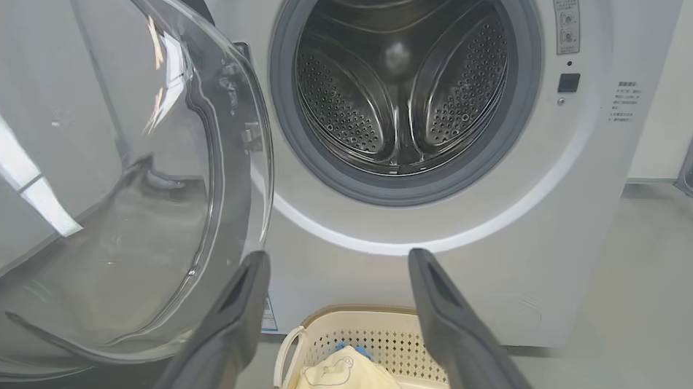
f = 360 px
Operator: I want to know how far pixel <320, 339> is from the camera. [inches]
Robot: 21.7 in.
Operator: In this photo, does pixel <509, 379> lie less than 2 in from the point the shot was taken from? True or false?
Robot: false
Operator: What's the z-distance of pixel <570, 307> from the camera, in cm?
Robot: Roughly 56.2 cm.
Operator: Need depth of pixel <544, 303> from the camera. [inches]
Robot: About 22.1 in from the camera.
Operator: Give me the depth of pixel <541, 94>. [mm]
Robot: 451 mm from the camera.
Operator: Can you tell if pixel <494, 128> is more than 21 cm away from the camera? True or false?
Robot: true
